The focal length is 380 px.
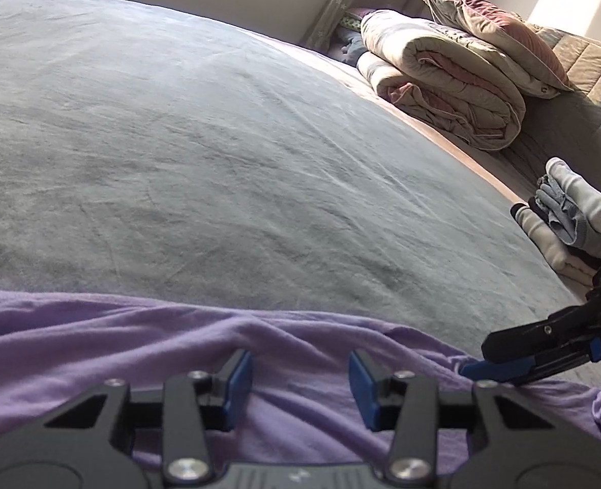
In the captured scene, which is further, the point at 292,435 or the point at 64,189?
the point at 64,189

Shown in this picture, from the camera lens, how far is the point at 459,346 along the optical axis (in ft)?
0.845

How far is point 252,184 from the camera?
1.032 feet

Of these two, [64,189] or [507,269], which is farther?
[507,269]

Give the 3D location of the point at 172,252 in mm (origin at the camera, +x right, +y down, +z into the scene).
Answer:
(-73, 4, 210)

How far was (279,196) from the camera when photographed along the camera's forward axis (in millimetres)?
317

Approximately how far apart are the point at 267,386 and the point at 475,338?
7.43 inches

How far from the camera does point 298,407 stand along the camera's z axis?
15.9 centimetres

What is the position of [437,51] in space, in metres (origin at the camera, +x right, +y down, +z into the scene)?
(0.393, -0.560, 0.948)

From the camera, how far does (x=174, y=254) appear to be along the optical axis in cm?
20.9

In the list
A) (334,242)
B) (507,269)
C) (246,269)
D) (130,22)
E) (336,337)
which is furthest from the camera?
(130,22)

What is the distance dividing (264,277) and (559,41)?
5.288 feet

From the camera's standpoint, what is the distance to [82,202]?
0.688ft

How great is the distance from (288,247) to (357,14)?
84.93 inches

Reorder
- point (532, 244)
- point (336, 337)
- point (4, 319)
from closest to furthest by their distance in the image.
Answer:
point (4, 319) → point (336, 337) → point (532, 244)

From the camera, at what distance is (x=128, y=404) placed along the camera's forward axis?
8.4cm

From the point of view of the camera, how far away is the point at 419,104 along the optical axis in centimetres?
103.3

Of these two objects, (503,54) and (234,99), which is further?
(503,54)

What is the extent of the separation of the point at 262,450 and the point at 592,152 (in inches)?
49.80

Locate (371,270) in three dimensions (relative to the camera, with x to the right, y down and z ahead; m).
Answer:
(0.054, 0.020, 0.284)

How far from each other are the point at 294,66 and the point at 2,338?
92.1cm

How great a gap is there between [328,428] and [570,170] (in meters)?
0.672

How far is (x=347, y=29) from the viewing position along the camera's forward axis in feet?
6.524
